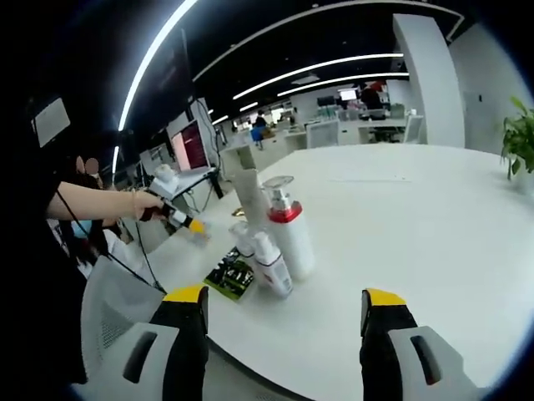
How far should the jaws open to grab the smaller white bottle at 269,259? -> 3.4cm
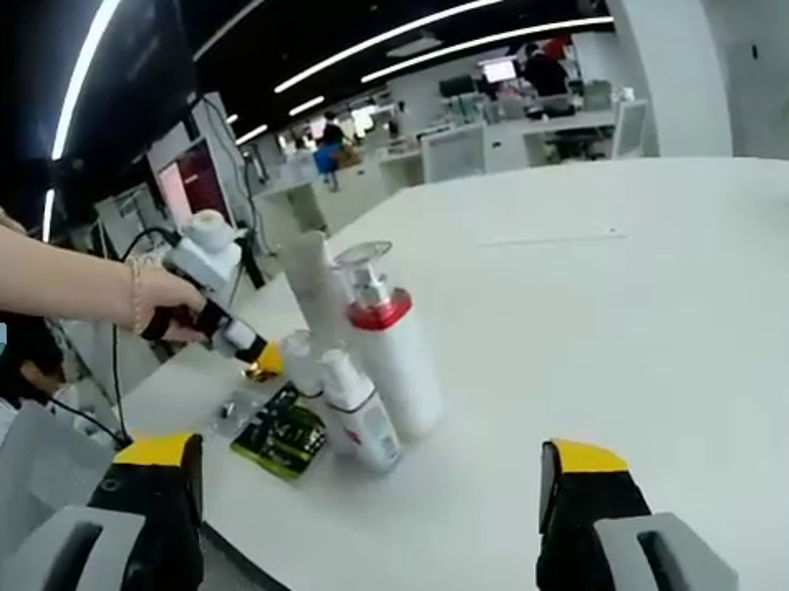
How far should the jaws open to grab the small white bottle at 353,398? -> 3.1cm
